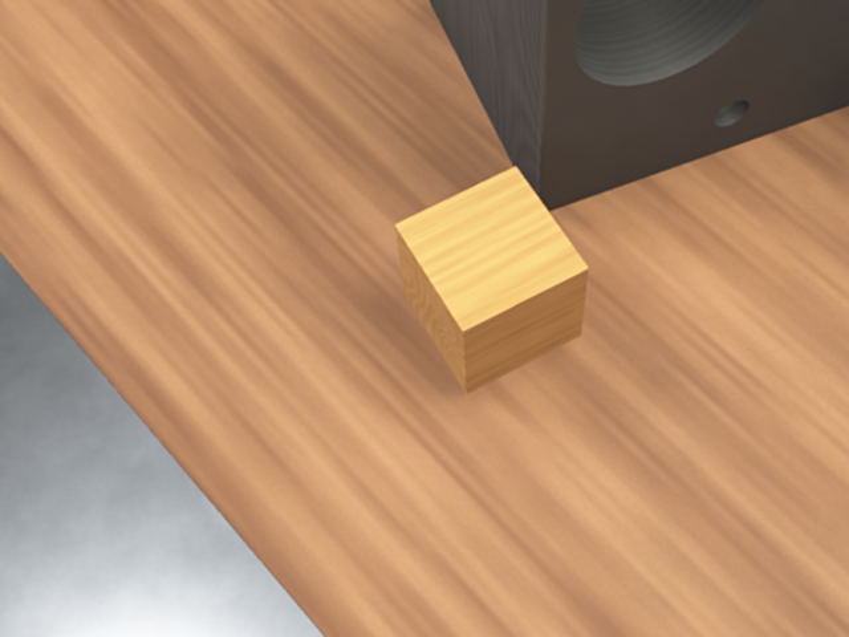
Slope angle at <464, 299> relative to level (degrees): 0
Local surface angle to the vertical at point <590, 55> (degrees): 51
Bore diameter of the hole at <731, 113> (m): 0.009
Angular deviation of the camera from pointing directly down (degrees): 29
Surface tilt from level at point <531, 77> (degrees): 90
